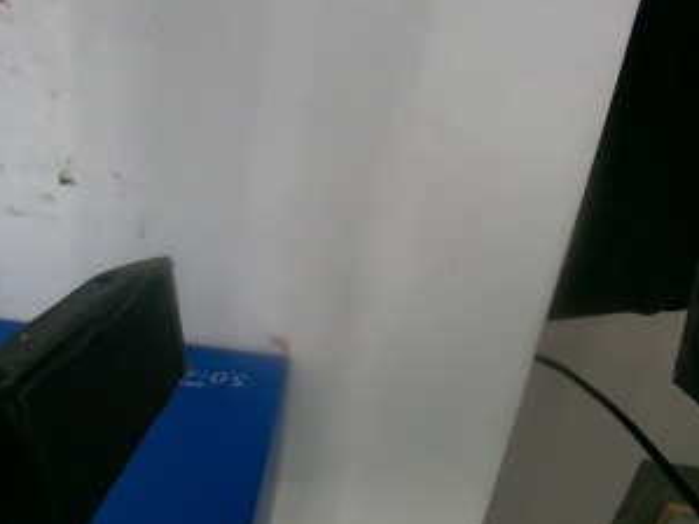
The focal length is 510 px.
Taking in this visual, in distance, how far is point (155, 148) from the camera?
0.249 m

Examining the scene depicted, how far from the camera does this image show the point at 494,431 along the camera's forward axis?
30.7 centimetres

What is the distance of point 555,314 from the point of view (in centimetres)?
43.9

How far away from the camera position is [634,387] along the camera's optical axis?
111.0 centimetres

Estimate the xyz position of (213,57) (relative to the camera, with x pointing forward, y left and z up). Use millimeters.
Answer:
(232, 61, 93)

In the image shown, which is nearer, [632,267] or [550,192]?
[550,192]

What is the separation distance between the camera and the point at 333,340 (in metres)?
0.286

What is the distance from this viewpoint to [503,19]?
224 millimetres

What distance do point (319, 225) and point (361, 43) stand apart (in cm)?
8.9

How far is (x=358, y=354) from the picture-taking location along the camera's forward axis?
0.289 metres

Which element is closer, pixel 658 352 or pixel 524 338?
pixel 524 338

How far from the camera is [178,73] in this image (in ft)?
0.772

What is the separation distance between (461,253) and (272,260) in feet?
0.326

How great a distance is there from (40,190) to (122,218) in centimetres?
4.0

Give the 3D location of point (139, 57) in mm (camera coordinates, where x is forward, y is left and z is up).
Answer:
(233, 95, 92)

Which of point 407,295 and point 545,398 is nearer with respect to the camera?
point 407,295

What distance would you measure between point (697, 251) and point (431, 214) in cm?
25.8

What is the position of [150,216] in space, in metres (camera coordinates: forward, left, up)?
(0.261, 0.100, 0.023)

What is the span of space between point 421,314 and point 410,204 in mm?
63

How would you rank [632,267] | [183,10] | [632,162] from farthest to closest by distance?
[632,267] → [632,162] → [183,10]

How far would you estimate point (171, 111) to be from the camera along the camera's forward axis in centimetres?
24.2

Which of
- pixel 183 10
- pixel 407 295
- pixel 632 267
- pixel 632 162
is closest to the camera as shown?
pixel 183 10

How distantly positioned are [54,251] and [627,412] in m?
1.231
